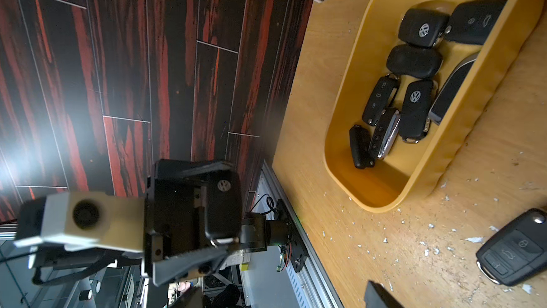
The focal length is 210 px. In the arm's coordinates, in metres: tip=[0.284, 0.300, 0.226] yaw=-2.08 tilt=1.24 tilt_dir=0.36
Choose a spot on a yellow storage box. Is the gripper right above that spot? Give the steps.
Yellow storage box: at (429, 173)
Spot straight below the gripper: (498, 263)
Offset right in the image ~ -0.028 m
Offset up in the image ~ 0.075 m
Image right, in the arm's axes = (cos(yaw), sin(yaw)) = (cos(-2.08), sin(-2.08)) = (-0.487, -0.873)
Image up, in the arm's axes = (-sin(yaw), cos(yaw)) = (0.873, -0.487)
Move = offset right * image right + offset up * image up = -0.028 * (-0.487, -0.873) + 0.075 * (0.873, -0.487) = (0.079, -0.012) m
Target = tip + move = (0.284, 0.300) + (0.079, -0.012) = (0.363, 0.288) m
Distance to move = sqrt(0.079**2 + (-0.012)**2) = 0.080 m
Lined up (within 0.02 m)? 0.080 >= 0.02, so no
